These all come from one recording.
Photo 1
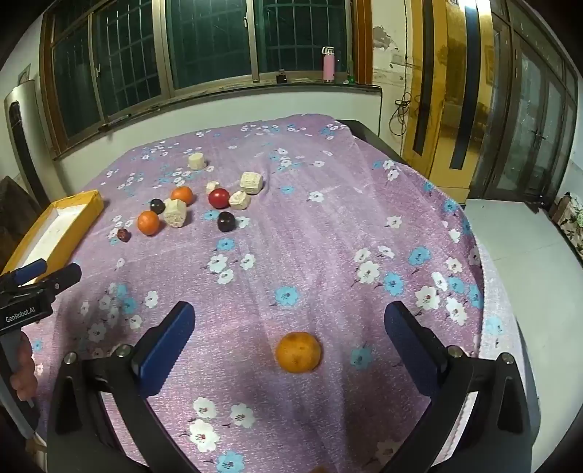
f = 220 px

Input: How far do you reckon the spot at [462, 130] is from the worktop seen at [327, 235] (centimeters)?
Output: Roughly 131.3 centimeters.
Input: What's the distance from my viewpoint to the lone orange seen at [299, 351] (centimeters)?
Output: That's 13.5 centimeters.
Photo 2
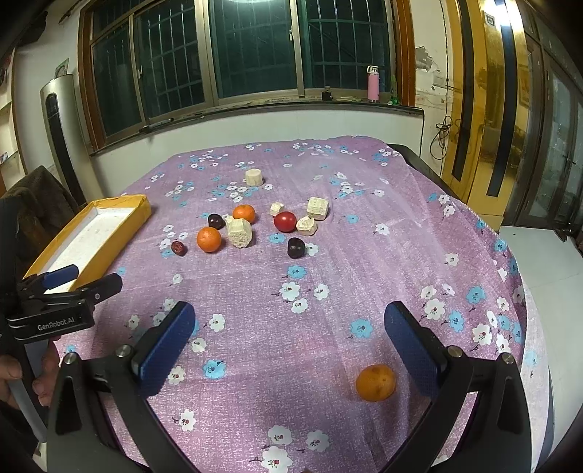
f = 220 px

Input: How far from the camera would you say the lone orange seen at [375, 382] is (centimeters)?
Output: The depth is 12.8 centimeters.
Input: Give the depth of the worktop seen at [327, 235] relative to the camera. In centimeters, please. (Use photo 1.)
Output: I'd say 24.5 centimeters.
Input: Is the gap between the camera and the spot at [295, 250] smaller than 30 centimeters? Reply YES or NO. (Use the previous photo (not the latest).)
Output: YES
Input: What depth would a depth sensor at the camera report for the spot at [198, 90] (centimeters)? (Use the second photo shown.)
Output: Roughly 128.7 centimeters from the viewpoint.
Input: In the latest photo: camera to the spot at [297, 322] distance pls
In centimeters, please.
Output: Maybe 20.5 centimeters.
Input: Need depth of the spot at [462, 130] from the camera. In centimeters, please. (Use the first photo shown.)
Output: The spot at [462, 130] sits about 88.3 centimeters away.
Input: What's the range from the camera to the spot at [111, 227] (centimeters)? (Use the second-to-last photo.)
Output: Looks like 30.1 centimeters.
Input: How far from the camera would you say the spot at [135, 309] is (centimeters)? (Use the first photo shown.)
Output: About 18.6 centimeters.
